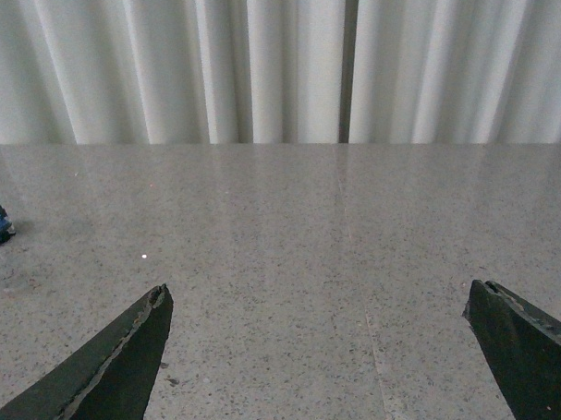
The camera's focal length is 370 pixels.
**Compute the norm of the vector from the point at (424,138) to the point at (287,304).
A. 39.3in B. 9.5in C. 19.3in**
C

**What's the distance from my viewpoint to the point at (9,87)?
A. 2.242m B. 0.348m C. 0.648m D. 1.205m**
C

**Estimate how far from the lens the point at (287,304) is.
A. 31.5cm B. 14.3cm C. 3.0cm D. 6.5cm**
A

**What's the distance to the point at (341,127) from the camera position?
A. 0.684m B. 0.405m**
A

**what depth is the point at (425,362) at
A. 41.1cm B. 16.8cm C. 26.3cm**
C

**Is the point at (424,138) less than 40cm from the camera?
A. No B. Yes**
A

